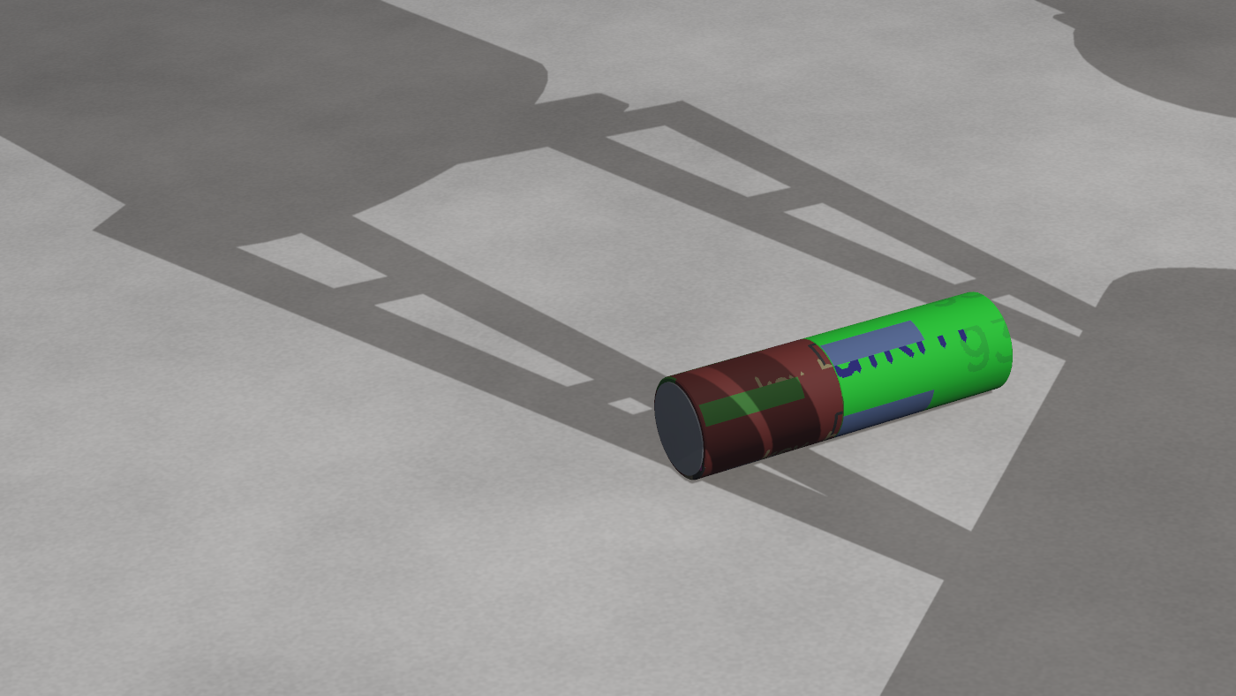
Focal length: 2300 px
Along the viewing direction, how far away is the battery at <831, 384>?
About 31 cm

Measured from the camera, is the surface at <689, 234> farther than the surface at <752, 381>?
Yes

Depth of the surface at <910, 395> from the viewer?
About 31 cm

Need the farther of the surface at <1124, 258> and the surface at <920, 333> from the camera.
The surface at <1124, 258>

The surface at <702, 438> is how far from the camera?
About 30 cm

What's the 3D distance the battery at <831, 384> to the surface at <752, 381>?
About 1 cm

